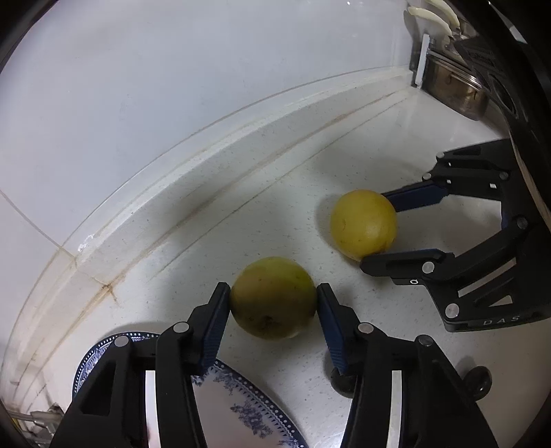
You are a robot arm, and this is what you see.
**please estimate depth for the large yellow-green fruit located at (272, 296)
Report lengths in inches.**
3.8

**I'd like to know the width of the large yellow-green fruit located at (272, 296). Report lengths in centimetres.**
4.4

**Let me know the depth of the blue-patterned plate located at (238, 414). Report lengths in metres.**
0.092

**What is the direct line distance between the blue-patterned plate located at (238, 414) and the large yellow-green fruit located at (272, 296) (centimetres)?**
8.2

